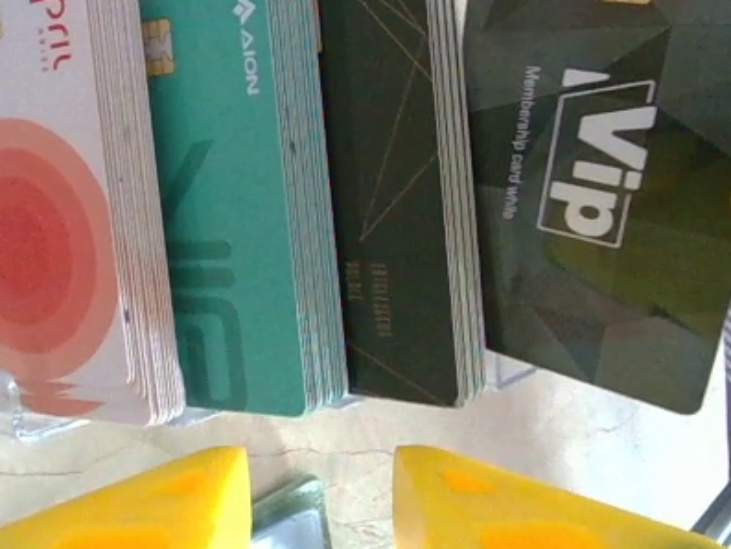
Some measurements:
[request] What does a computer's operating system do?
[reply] It manages the computer's hardware and lets other programs run on it.
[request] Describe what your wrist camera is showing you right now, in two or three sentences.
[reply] I see stacks of plastic cards lined up side by side on a pale, veined surface, with white and red, green, and dark designs. On the right is a dark card with a faceted pattern and white lettering. My two yellow gripper fingers reach in from the bottom, with part of a greenish-edged object visible between them.
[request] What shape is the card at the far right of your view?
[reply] It is a rectangle with rounded corners.
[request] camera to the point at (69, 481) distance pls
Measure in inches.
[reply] The camera is separated from the point at (69, 481) by 7.4 inches.
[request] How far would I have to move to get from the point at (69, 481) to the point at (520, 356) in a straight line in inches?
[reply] The distance of the point at (69, 481) from the point at (520, 356) is about 4.7 inches.
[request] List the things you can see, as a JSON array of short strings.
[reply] ["stack of white cards with a red circular design", "stack of green cards", "stack of dark cards with thin gold lines", "dark card with white lettering", "clear plastic pieces under the cards", "pale veined surface", "greenish-edged object", "two yellow gripper fingers"]
